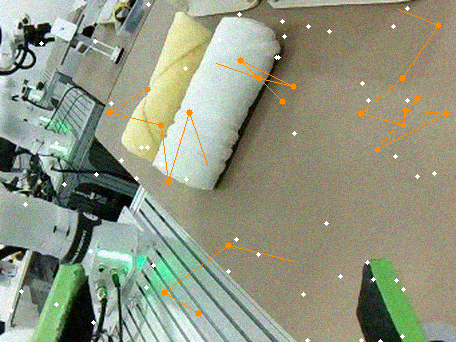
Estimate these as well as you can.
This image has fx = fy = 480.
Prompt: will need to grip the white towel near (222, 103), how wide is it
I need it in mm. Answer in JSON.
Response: {"result_mm": 79}

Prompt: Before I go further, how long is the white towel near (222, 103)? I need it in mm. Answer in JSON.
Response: {"result_mm": 208}

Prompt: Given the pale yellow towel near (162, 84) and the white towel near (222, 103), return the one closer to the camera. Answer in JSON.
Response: {"result": "white towel"}

